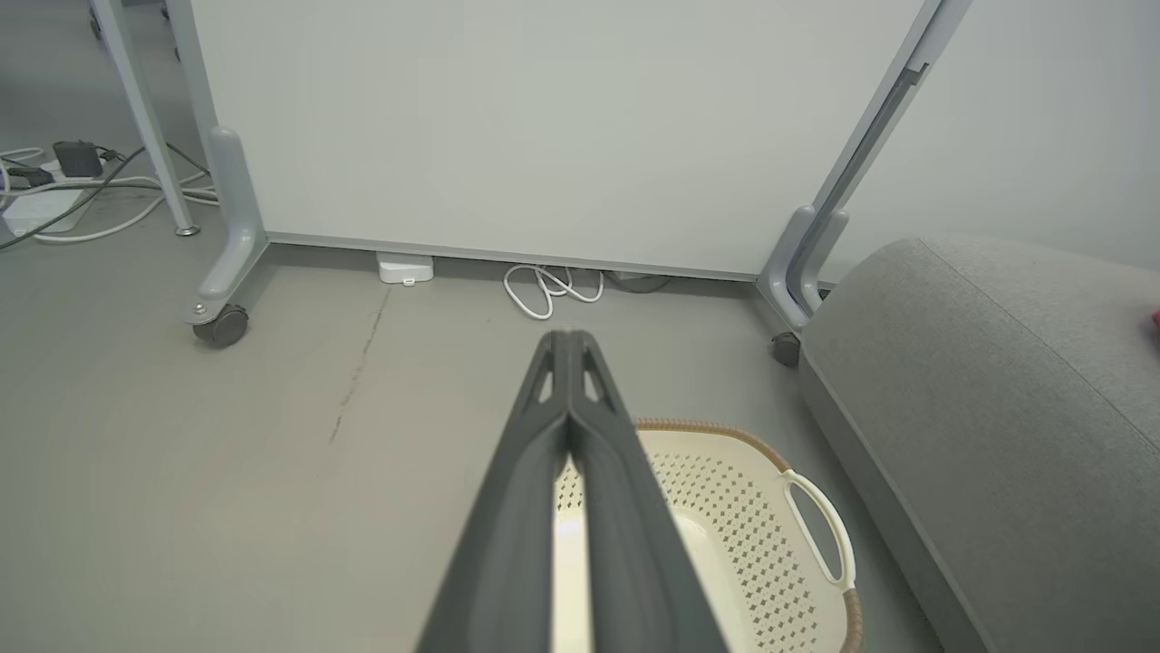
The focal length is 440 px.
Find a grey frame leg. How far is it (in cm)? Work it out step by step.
Location: (247, 241)
Edges: (219, 313), (243, 149)
Size in pixels = √((243 - 219)² + (313 - 149)²) = 166 px
Actual size ≈ 24.1 cm
Depth = focal length · actual size / size in pixels = 440 · 24.1 / 166 = 63.9 cm
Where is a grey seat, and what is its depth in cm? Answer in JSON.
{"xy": [981, 343], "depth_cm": 44.0}
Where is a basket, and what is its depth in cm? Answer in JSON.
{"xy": [787, 609], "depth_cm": 42.0}
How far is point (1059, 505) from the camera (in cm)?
34.7
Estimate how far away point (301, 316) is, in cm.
69.0
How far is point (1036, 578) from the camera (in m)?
0.353
